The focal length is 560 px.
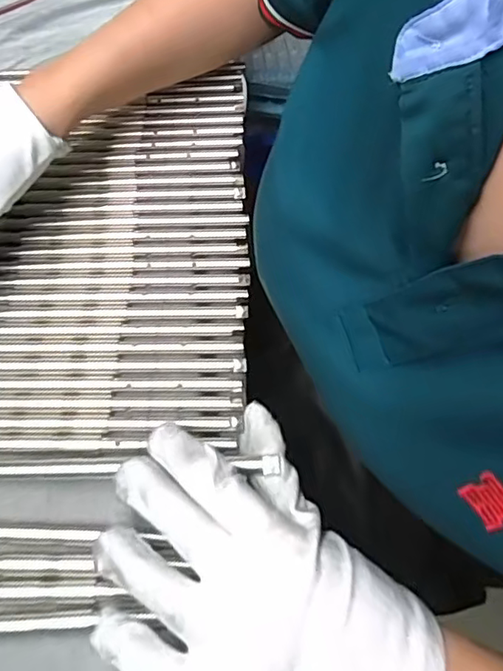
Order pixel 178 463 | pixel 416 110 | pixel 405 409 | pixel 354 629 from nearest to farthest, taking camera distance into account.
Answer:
pixel 416 110 → pixel 405 409 → pixel 354 629 → pixel 178 463

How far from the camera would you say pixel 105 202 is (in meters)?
0.361

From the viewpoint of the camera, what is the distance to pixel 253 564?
284mm

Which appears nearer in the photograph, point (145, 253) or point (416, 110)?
point (416, 110)

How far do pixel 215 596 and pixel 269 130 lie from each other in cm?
69.4

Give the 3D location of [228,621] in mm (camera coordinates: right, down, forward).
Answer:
(-12, 109, 283)

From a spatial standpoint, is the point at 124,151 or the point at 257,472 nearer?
the point at 257,472

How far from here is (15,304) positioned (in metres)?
0.344

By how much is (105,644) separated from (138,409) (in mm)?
98

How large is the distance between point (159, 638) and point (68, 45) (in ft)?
1.261

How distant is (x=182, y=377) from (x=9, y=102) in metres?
0.185

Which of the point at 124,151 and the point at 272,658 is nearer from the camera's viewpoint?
the point at 272,658

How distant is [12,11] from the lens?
0.400 metres

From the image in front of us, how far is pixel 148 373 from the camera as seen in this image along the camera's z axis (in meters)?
0.340

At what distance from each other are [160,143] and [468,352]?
0.250 metres

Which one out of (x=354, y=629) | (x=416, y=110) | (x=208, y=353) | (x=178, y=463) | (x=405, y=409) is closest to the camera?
(x=416, y=110)

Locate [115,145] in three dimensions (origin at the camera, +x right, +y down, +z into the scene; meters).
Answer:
(-0.096, -0.133, 0.369)

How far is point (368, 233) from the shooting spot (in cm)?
24.3

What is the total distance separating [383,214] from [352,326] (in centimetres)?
5.2

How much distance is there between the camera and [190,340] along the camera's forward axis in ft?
1.129

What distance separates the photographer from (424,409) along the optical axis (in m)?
0.239

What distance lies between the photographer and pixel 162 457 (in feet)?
1.005

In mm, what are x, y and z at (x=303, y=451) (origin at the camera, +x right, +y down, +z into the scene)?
(31, 64, 406)
